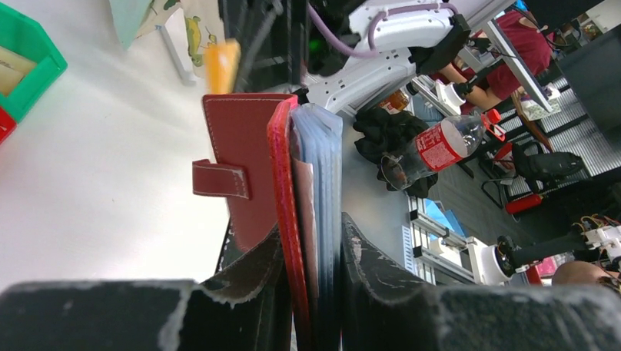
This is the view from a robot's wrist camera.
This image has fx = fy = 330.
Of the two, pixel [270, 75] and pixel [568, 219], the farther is pixel [568, 219].
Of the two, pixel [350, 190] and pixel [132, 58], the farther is pixel [350, 190].
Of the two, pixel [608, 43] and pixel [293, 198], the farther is pixel [608, 43].
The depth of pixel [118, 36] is 54.0 cm.
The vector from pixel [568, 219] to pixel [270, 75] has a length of 471.7 cm.
